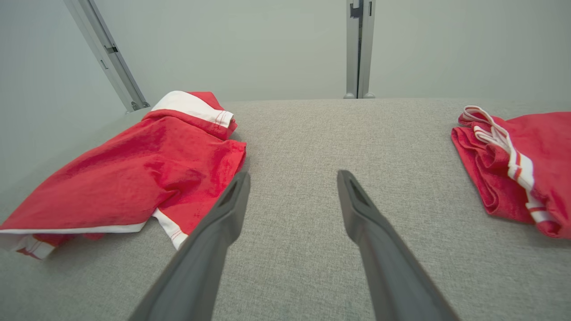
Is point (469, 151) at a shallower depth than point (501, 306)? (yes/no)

No.

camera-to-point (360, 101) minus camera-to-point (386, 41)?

-22.3 cm.

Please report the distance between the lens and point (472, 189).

21.0 cm.

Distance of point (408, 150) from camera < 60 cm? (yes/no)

Yes.

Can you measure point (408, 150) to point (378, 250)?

23.6 cm.

